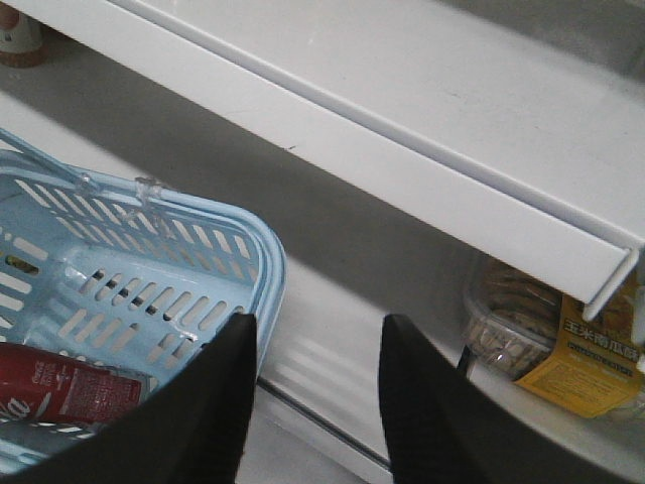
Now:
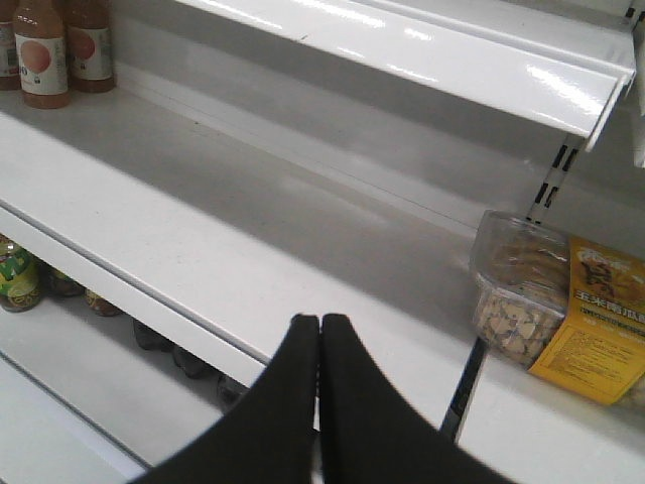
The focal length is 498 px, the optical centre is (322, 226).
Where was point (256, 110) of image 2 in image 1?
hidden
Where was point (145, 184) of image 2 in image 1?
[137, 169]
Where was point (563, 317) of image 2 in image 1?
[550, 350]
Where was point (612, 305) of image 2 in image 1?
[599, 337]
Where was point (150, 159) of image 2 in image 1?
[141, 136]
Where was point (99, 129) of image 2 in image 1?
[84, 97]
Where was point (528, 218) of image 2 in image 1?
hidden
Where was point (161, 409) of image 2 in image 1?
hidden
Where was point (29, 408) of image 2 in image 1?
hidden
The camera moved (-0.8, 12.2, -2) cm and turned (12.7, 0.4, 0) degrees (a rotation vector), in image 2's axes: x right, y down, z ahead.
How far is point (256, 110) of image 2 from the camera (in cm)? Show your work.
Match in image 1: hidden, so can't triangulate
Estimated depth ~ 75.8 cm
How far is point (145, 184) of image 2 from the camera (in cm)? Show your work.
Match in image 1: (137, 169)
Lens distortion: small
Corrected for the turn = (137, 169) rotated by (-12.7, -0.4, 0) degrees = (133, 280)
Parallax in y = 280 - 184 = 96 px
Pixels from centre = 280 - 226 = 54 px
Depth = (focal length * move down - pixels from centre * move ahead) / parallax = (498 * 12.2 - 54 * (-2)) / 96 = (6075.6 - (-108)) / 96 = 6183.6 / 96 = 64.4 cm
